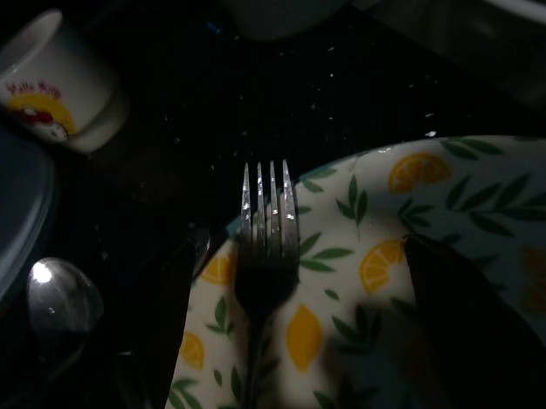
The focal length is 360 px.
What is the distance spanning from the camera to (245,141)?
20.9cm

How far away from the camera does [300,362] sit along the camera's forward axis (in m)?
0.113

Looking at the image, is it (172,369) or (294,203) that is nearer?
(172,369)

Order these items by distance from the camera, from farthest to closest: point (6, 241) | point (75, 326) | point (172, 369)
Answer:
point (6, 241)
point (75, 326)
point (172, 369)

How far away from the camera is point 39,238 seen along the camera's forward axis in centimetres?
23.8

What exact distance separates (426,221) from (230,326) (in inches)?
3.13

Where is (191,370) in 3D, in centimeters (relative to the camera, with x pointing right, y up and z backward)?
(-2.8, -5.8, -12.5)

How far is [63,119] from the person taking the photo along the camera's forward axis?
0.821 feet

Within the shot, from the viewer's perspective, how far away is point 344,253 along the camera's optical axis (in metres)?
0.127

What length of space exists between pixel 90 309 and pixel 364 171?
0.149 meters

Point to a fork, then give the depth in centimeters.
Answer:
[265, 241], 13.2 centimeters

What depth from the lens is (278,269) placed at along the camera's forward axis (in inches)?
4.98

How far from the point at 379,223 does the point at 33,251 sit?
0.223 meters

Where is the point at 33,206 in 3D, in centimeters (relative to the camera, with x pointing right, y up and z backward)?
(-16.6, -0.1, -24.6)

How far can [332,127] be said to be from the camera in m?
0.186

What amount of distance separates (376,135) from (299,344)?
10.4cm

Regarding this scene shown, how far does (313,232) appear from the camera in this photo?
0.437ft

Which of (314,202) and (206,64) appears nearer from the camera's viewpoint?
(314,202)
